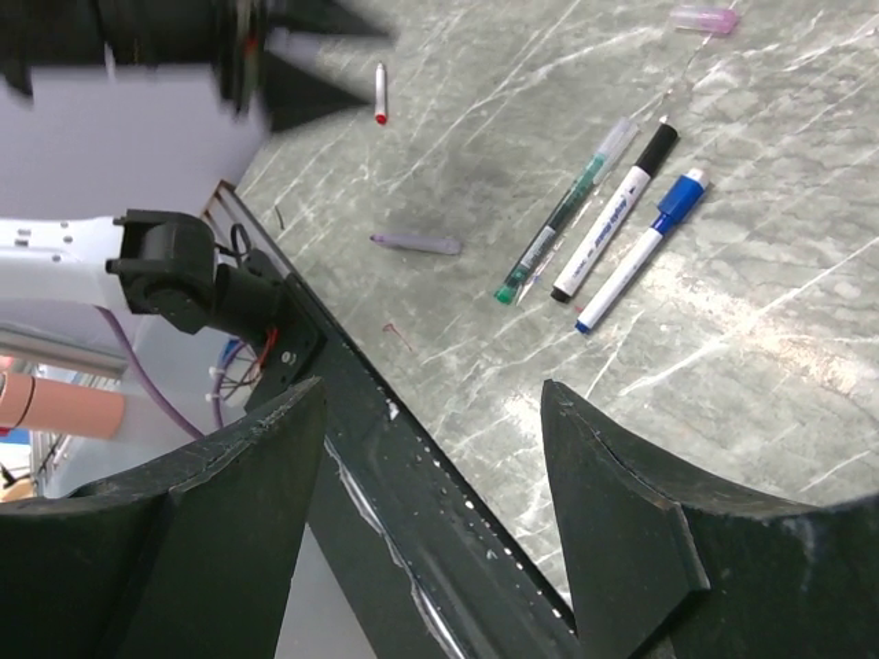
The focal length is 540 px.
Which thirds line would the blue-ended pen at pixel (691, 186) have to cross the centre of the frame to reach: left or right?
Left.
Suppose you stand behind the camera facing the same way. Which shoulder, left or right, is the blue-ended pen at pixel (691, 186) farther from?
Left.
